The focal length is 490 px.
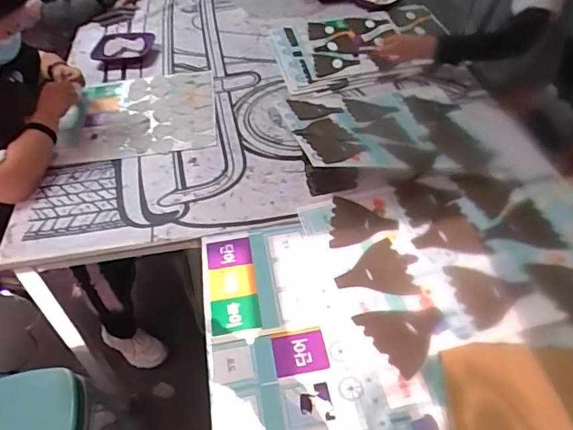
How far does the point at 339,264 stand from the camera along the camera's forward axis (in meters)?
0.914

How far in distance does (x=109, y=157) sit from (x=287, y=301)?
0.713m

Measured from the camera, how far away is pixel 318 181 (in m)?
1.050

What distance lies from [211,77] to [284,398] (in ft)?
3.735

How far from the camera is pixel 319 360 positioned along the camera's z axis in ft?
2.548

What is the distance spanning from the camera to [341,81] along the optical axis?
1.433 metres

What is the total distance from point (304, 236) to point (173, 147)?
0.498 meters

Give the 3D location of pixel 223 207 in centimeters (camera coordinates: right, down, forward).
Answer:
(-13.9, -1.7, 107.0)

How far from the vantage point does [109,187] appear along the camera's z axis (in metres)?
1.151

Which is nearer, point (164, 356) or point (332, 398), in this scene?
point (332, 398)

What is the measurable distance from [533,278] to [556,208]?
0.683 feet

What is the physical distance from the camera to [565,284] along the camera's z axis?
0.841m

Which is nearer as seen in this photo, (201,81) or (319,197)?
(319,197)

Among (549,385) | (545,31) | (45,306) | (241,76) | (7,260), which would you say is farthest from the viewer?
(241,76)

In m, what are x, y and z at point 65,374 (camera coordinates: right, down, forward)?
(-0.523, 0.377, 1.150)

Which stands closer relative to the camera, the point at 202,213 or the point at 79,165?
the point at 202,213

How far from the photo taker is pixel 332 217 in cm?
100.8

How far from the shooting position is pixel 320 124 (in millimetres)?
1210

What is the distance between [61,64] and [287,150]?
2.521 ft

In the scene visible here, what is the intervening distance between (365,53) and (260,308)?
1.001 m

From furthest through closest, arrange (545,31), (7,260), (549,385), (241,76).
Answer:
(241,76), (545,31), (7,260), (549,385)

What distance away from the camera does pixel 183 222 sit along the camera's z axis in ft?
3.415

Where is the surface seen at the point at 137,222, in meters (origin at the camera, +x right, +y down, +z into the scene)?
(-0.326, 0.017, 1.066)
